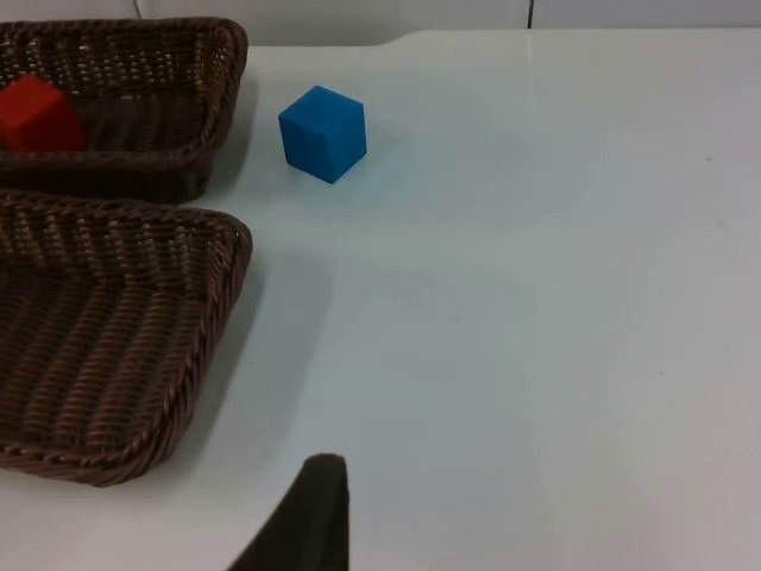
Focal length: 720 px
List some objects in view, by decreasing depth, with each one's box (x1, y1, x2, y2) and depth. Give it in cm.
1. brown wicker basket: [0, 18, 247, 203]; 64.5 cm
2. red cube: [0, 75, 87, 152]; 55.5 cm
3. blue cube: [278, 86, 366, 183]; 55.1 cm
4. brown wicker basket: [0, 190, 252, 485]; 49.2 cm

